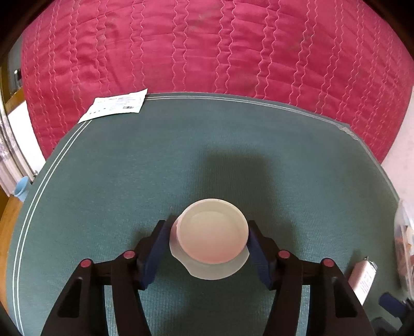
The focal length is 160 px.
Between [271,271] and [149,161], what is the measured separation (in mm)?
161

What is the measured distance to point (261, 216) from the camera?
0.138 meters

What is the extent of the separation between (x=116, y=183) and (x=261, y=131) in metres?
0.218

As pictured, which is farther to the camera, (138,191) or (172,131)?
(172,131)

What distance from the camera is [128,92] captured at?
0.312 metres

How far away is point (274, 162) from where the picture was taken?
7.48 inches

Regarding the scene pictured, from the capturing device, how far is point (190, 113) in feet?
0.829

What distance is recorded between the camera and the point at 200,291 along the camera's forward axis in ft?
0.305

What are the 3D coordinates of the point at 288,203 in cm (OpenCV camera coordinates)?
(8.3, 2.3, 14.9)

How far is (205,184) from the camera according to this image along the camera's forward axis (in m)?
0.157

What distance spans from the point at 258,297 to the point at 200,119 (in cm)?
24.4

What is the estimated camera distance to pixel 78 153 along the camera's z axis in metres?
0.175

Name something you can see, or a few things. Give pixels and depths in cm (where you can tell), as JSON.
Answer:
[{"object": "white round lid", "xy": [213, 233], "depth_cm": 10.1}, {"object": "white charger", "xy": [362, 279]}, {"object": "paper sheet", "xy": [116, 105], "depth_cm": 26.2}, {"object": "green table", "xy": [181, 160], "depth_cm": 17.7}]

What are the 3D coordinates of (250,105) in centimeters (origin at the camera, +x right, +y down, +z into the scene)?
(8.9, -16.0, 30.3)

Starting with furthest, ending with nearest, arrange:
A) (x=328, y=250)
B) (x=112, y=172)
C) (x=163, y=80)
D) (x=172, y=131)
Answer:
(x=163, y=80), (x=172, y=131), (x=112, y=172), (x=328, y=250)

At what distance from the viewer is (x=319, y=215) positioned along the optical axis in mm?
142

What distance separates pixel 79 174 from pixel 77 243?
3.61 inches

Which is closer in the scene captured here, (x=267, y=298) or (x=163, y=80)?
(x=267, y=298)
